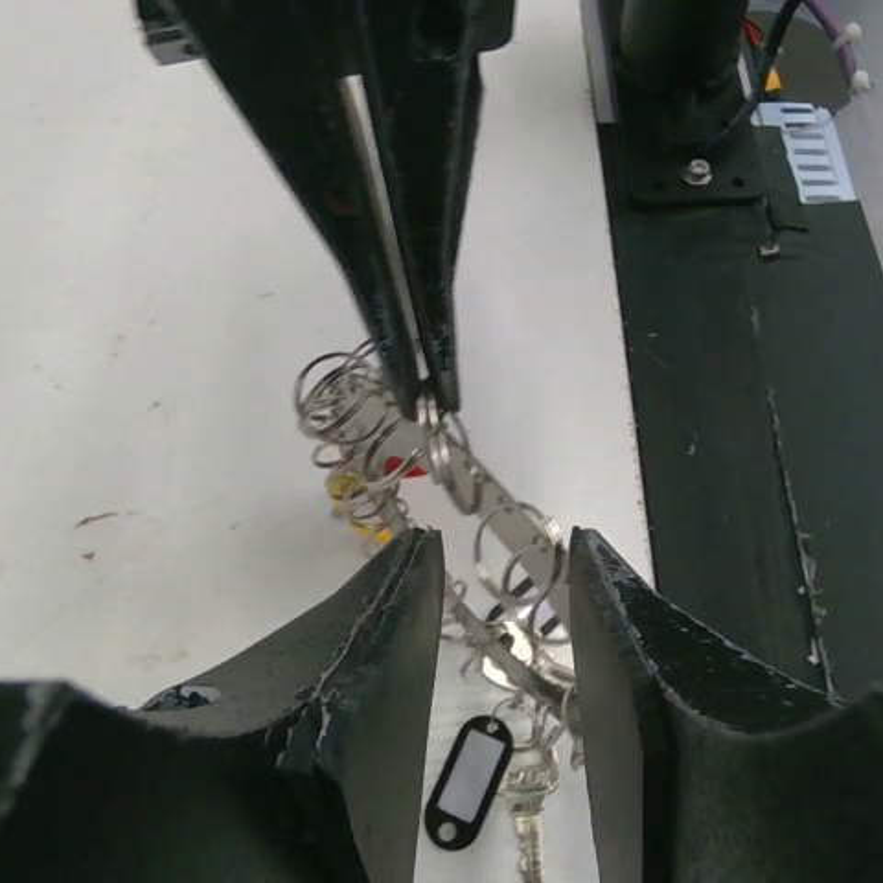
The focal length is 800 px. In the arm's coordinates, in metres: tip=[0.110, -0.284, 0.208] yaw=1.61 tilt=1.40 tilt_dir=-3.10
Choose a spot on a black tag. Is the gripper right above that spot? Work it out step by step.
Black tag: pixel (481, 749)
Spot straight below the gripper: (512, 729)
Gap right in the image ≈ -0.011 m
Gap up in the image ≈ -0.008 m
Image right, in the arm's axes = (cos(yaw), sin(yaw)) = (cos(1.61), sin(1.61)) = (-0.039, 0.999)
Image up, in the arm's axes = (-sin(yaw), cos(yaw)) = (-0.999, -0.039)
Move = gap right · image right + gap up · image up = -0.011 · (-0.039, 0.999) + (-0.008) · (-0.999, -0.039) = (0.008, -0.011) m
Target = tip + move = (0.110, -0.284) + (0.008, -0.011) = (0.118, -0.295) m
Distance to move = √(0.008² + (-0.011)²) = 0.014 m
Lined up (within 0.02 m)? 0.014 < 0.02, so yes
